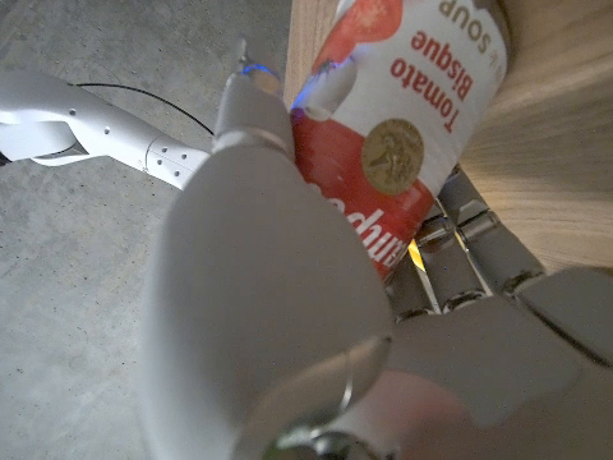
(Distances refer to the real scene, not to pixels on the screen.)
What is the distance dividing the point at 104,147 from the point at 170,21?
613mm

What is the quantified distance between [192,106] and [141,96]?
134 millimetres

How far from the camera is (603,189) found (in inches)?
3.91

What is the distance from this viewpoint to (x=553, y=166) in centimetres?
11.0

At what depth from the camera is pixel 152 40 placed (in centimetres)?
89.9

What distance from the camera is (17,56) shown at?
2.818 feet

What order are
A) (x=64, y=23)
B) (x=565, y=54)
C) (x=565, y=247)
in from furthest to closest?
(x=64, y=23) → (x=565, y=247) → (x=565, y=54)

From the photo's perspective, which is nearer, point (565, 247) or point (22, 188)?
point (565, 247)

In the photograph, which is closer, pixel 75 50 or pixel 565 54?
pixel 565 54

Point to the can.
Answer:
(408, 122)

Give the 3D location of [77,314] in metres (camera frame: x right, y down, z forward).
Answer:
(-0.677, 0.237, 0.922)

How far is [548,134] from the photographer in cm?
10.1

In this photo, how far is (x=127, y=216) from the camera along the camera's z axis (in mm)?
915

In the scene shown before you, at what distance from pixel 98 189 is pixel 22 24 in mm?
408

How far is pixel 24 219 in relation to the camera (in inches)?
34.77

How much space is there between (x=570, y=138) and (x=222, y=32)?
103.9cm

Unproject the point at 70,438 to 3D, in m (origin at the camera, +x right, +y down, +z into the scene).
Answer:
(-0.731, 0.605, 0.953)

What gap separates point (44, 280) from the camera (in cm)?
90.4
